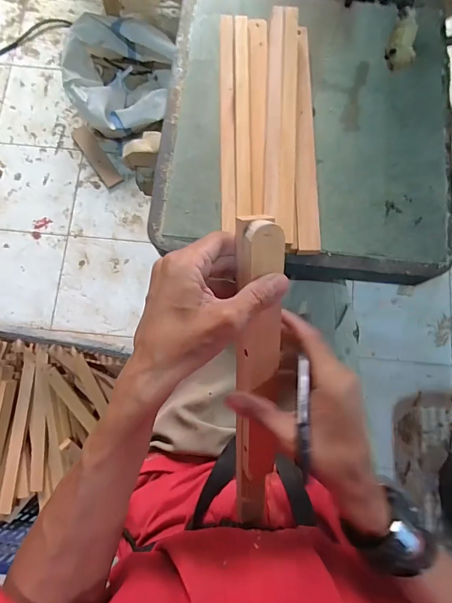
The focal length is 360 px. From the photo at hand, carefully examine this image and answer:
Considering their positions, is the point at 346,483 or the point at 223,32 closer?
the point at 346,483

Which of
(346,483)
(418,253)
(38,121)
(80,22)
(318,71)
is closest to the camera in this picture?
(346,483)

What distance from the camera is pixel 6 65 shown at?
128.1 cm

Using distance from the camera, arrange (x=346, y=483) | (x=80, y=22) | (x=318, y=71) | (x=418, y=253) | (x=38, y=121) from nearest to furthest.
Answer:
(x=346, y=483), (x=418, y=253), (x=318, y=71), (x=80, y=22), (x=38, y=121)

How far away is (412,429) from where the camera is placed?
1016mm

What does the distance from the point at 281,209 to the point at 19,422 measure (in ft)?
2.46

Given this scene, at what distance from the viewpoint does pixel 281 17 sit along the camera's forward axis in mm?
453

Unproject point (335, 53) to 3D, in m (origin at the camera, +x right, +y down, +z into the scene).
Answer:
(0.148, -0.335, 0.493)

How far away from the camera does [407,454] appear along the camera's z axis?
3.290ft

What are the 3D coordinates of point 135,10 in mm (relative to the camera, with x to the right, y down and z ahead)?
(-327, -1054, 1321)

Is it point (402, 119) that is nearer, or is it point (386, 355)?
point (402, 119)

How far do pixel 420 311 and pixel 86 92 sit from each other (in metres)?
1.19

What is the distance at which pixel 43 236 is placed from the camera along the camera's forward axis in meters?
1.16

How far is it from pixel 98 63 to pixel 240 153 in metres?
1.09

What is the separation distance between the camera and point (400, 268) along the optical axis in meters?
0.43

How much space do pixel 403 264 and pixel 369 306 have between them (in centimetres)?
73.2

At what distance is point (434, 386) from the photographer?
1036 mm

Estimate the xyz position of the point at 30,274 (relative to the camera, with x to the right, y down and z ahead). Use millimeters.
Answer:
(-603, -82, 1125)

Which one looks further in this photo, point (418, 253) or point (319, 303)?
point (319, 303)

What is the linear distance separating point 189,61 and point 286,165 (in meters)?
0.22

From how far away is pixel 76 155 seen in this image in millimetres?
1213

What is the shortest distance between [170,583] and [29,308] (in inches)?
40.65

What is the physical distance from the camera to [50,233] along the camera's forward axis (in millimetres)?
1159
